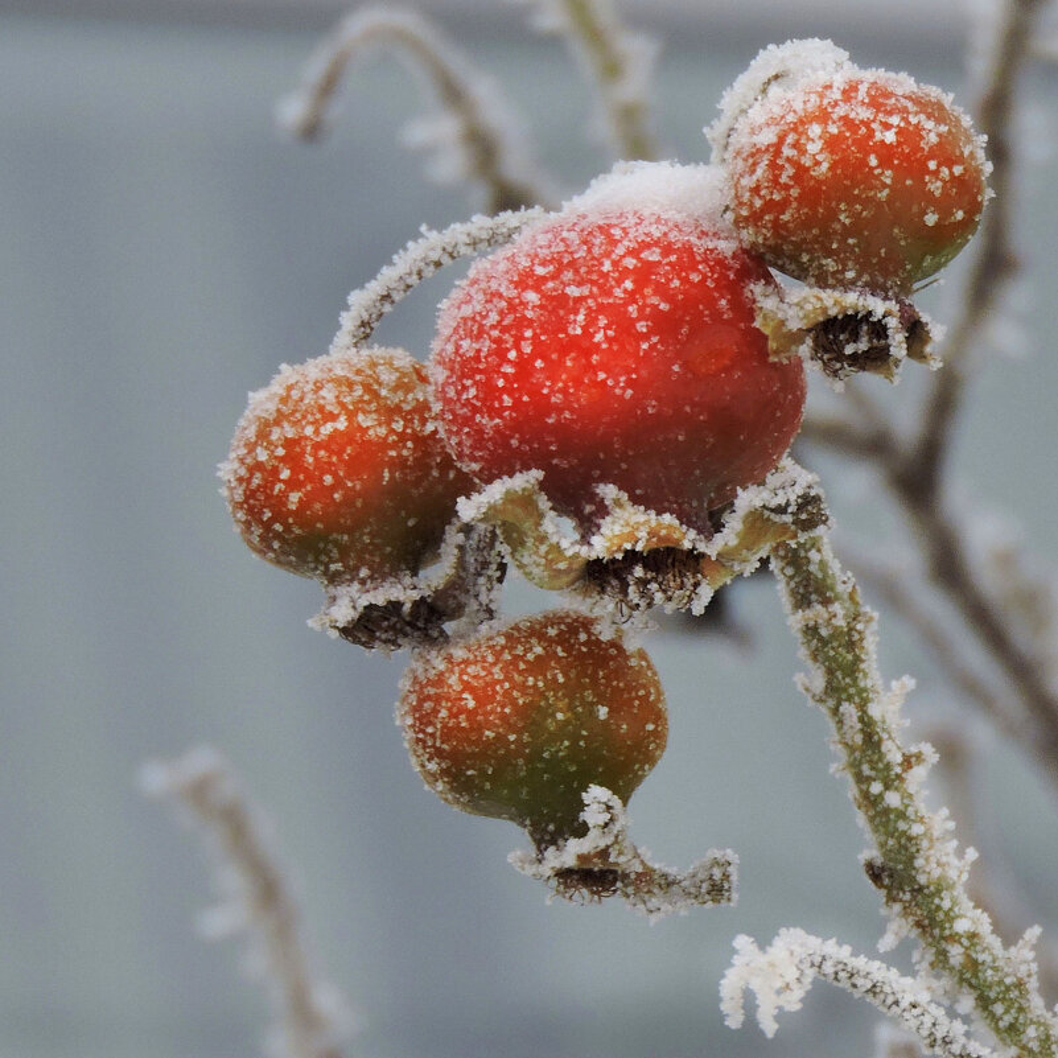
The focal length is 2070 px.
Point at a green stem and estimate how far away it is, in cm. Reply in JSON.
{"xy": [898, 803], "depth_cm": 9.9}
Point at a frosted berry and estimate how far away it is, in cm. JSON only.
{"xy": [616, 363], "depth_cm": 9.3}
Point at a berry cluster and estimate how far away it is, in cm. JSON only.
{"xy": [605, 424], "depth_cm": 9.4}
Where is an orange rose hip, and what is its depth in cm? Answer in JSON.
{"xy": [853, 176], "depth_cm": 9.3}
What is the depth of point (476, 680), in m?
0.100
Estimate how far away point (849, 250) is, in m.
0.093
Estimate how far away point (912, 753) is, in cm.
9.9
